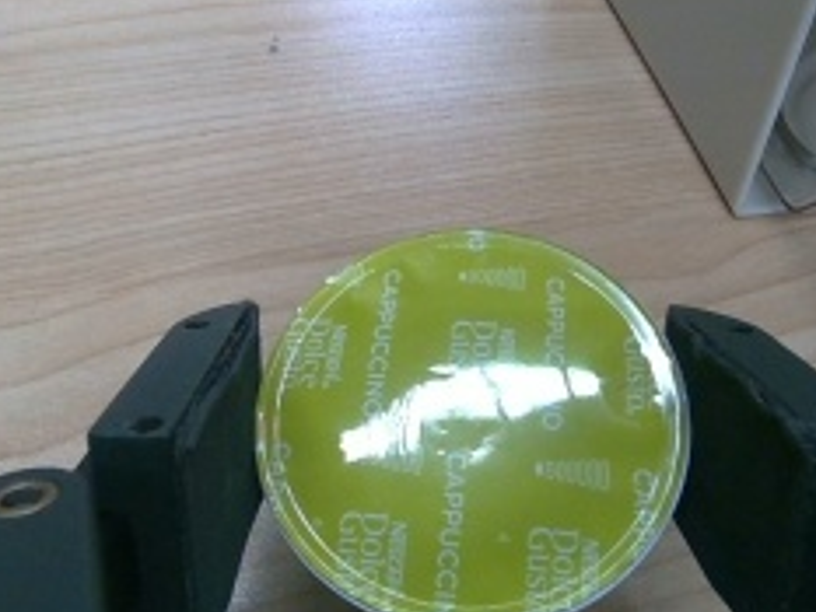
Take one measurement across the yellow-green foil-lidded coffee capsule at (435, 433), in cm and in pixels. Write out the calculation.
Actual span ≈ 4.8 cm
Edges: (260, 433), (688, 433)
Span in the image = 688 - 260 = 428 px
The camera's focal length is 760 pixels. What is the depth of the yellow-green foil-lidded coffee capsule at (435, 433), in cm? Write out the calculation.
Depth = focal length * actual span / span in the image = 760 * 4.8 / 428 = 8.5 cm
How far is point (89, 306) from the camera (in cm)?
14.4
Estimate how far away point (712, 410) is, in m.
0.088
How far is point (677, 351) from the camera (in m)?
0.095
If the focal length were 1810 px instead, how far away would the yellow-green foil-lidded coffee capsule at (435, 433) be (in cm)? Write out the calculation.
Depth = focal length * actual span / span in the image = 1810 * 4.8 / 428 = 20.3 cm
